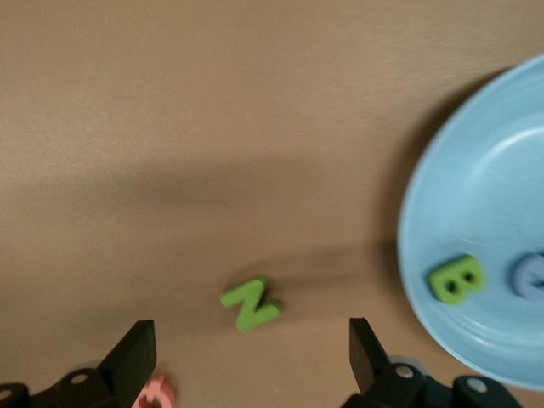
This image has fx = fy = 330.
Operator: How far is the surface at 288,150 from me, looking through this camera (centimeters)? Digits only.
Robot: 20.3
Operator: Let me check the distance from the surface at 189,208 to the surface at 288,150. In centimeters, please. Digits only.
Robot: 7.4
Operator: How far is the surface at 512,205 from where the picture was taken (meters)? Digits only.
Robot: 0.197
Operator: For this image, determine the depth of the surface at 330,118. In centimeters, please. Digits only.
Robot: 19.8
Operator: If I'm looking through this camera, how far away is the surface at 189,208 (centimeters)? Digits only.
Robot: 21.5
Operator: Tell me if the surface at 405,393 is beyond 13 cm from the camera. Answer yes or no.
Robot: No
